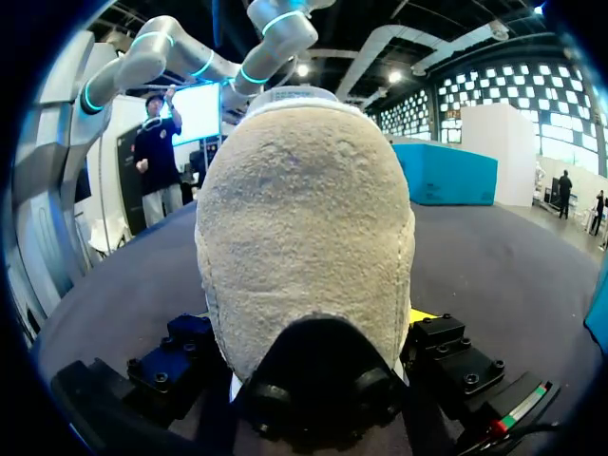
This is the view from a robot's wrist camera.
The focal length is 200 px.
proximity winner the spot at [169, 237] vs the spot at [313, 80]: The spot at [169, 237]
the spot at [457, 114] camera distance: 4.10 m
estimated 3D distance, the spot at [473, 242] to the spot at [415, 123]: 7.38 m
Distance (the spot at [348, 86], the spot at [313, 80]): 1.22 m
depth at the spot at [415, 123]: 5.63 m
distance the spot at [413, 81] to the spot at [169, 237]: 7.88 m
